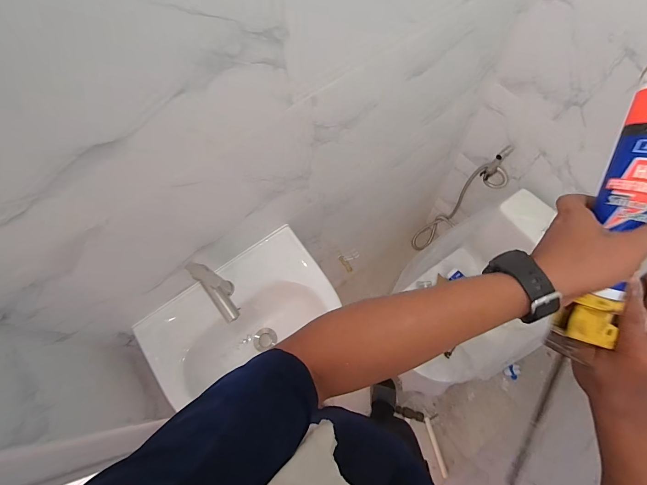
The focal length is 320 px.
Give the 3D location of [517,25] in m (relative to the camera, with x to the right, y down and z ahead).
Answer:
(0.434, -0.485, 0.725)

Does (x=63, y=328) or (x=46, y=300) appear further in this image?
(x=63, y=328)

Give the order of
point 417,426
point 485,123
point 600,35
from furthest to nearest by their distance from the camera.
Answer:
point 417,426 > point 485,123 > point 600,35

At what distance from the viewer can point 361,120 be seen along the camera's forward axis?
25.11 inches

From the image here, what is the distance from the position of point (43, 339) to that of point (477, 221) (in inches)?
42.87

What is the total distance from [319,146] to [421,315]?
0.413 meters

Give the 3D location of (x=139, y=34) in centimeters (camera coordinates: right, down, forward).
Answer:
(-18.4, -20.8, 32.5)

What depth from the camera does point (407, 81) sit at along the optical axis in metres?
0.631

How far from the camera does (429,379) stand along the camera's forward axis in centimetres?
105.0

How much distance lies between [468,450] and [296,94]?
140.3cm

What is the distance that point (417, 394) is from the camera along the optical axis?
4.279ft

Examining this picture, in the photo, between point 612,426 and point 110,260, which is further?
point 110,260

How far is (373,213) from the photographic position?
3.685 ft

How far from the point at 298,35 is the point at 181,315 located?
1.900ft

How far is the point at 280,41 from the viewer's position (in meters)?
0.414

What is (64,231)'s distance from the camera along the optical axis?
0.424 m

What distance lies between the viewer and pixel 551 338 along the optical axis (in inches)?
13.76

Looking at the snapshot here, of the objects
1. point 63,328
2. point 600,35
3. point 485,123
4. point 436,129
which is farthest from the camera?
point 485,123

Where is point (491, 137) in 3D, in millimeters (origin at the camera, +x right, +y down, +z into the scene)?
(598, -373, 1154)

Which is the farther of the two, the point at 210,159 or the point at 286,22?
the point at 210,159

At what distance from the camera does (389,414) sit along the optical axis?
1.300m

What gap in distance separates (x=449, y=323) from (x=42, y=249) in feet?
1.650

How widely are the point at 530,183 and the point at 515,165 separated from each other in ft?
0.229
